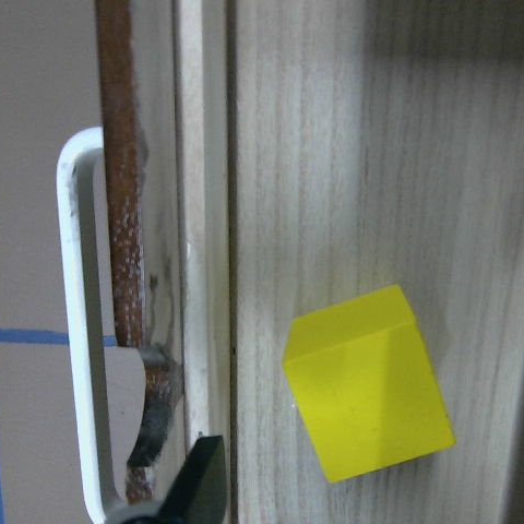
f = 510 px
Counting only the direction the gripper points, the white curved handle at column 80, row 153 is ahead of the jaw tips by 2.3 centimeters.
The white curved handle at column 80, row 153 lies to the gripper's left.
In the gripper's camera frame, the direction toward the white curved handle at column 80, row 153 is up.
